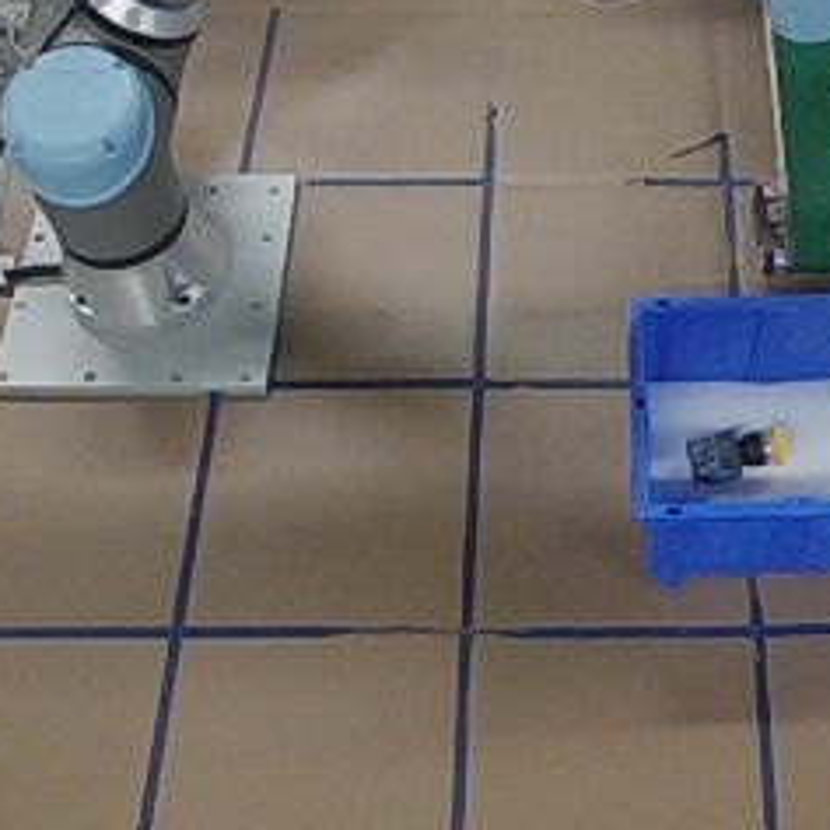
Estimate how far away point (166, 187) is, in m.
1.100
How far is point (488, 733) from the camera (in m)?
1.021
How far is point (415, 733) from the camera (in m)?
1.018
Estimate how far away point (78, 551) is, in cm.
109.6
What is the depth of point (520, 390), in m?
1.178
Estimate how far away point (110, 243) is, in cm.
109.9
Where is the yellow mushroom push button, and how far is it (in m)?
(716, 457), 1.081 m
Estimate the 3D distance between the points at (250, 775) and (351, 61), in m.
0.767
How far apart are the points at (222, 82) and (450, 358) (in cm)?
43.9
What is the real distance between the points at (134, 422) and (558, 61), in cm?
58.5
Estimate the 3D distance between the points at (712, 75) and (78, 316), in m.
0.682
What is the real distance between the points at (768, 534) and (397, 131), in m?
0.612
